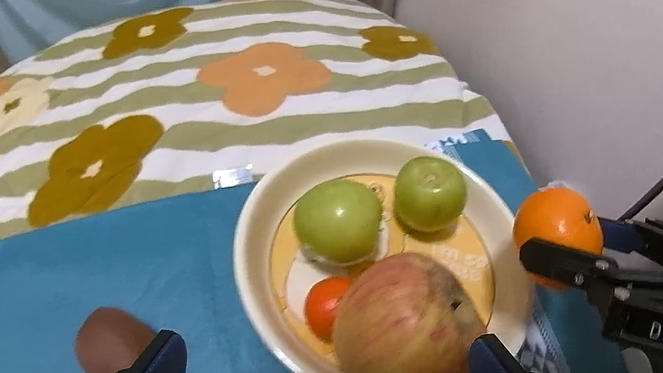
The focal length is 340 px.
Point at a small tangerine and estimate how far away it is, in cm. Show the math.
Location: (323, 305)
Opposite edges: (312, 334), (333, 276)
Apparent size = sqrt((333 - 312)**2 + (334 - 276)**2) = 62 px
Actual size ~ 3.5 cm
Depth = focal length * actual size / apparent size = 340 * 3.5 / 62 = 19.2 cm
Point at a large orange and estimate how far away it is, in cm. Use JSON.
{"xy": [558, 226], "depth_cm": 14.7}
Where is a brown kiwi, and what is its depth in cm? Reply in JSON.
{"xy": [108, 341], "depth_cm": 15.2}
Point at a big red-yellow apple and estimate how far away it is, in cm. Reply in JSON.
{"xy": [405, 331], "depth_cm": 12.0}
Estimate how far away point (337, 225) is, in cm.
19.5
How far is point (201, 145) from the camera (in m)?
0.54
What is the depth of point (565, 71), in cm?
59.3
